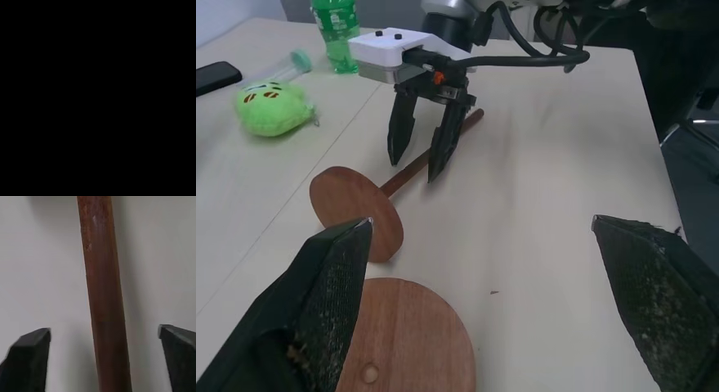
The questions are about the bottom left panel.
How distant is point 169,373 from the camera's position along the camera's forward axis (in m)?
0.093

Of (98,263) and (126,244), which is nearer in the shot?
(98,263)

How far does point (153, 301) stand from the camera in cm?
13.4

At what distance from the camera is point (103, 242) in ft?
0.336

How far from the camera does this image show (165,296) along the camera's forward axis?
13.6cm

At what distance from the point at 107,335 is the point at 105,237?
0.113ft

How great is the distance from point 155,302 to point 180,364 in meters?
0.053

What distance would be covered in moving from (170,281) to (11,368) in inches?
3.62

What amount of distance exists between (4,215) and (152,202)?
0.075m

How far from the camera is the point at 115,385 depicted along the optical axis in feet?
0.317

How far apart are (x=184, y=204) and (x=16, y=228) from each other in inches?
3.35

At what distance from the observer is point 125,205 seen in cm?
14.4

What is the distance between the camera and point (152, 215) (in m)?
0.145

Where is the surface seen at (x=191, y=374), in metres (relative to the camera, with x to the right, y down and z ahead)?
(0.025, 0.021, 0.077)

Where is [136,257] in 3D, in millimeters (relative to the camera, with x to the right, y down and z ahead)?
(18, -17, 139)

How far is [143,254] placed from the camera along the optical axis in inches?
5.52

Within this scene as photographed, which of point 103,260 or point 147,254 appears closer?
point 103,260

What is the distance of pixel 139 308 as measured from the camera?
13.2cm

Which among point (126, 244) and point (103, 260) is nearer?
point (103, 260)

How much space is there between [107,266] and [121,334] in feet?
0.080

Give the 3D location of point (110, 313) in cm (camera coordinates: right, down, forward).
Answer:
(0.4, 0.7, 9.9)
